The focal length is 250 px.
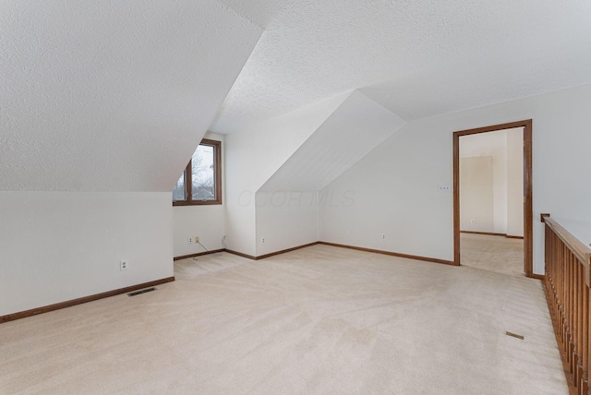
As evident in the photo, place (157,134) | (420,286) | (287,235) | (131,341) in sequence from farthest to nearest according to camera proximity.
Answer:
(287,235) → (420,286) → (157,134) → (131,341)

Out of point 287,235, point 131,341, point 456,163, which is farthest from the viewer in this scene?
point 287,235

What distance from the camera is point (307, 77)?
8.31ft

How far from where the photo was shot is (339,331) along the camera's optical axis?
6.48ft

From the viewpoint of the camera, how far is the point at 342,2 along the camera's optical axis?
156cm

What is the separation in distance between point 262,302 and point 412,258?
276 centimetres

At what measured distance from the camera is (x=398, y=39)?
76.0 inches

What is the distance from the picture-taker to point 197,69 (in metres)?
1.86

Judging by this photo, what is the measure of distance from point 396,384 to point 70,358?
2.12 m

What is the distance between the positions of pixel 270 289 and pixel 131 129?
210 cm

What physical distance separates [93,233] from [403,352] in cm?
312

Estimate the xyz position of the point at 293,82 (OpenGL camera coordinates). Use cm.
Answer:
(-2, 121, -264)

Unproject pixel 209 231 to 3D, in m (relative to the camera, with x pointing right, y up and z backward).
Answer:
(-1.57, -0.61, -4.56)

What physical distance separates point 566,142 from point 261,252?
429cm

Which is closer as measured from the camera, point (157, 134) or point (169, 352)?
point (169, 352)

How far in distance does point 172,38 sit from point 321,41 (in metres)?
1.07

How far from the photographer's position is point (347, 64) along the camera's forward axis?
90.4 inches

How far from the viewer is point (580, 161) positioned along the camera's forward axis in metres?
2.86

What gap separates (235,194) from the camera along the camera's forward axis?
14.9ft

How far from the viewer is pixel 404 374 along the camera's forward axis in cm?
152

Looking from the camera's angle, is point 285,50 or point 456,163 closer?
point 285,50

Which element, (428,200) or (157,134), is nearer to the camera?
(157,134)

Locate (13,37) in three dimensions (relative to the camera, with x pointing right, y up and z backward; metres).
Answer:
(-1.48, 0.84, -1.31)
